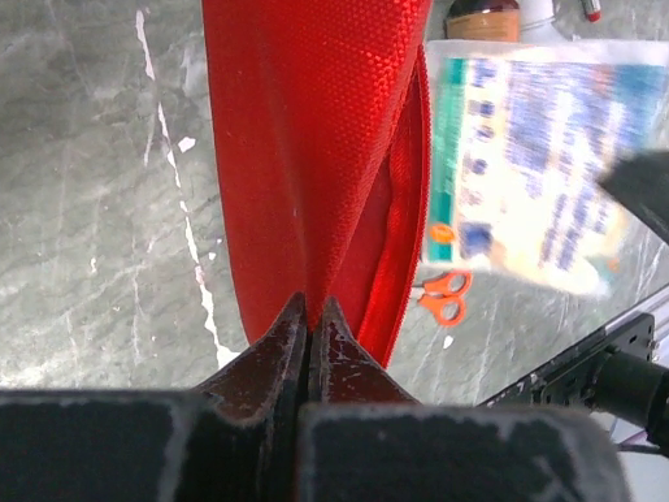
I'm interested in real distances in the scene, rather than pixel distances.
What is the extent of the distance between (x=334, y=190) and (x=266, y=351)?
3.5 centimetres

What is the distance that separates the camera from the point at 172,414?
35mm

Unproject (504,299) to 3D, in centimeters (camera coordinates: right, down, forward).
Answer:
(14.1, 4.0, 41.9)

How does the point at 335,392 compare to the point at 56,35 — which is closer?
the point at 335,392

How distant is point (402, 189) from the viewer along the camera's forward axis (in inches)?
6.08

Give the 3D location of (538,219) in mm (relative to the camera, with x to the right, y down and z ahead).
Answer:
(70, -11, 172)

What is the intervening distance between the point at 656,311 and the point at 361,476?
659 millimetres

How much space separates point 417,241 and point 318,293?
0.058 meters

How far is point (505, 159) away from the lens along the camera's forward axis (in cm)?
16.5

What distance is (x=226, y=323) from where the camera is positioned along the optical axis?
0.287 metres

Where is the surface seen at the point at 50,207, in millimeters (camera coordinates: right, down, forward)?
(-128, -20, 229)

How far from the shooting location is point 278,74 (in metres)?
0.102

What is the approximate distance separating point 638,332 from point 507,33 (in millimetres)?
395

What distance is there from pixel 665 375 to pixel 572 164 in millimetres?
398

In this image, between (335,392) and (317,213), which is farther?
(317,213)

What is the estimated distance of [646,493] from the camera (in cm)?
66.9

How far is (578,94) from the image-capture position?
0.504 ft

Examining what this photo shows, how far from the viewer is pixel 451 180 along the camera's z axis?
0.177 m

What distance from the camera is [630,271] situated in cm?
52.8

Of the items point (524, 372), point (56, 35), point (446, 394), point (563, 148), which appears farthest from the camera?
point (524, 372)

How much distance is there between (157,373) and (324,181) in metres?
0.208

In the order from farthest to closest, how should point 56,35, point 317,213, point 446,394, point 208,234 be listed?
point 446,394
point 208,234
point 56,35
point 317,213

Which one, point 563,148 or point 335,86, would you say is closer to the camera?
point 335,86
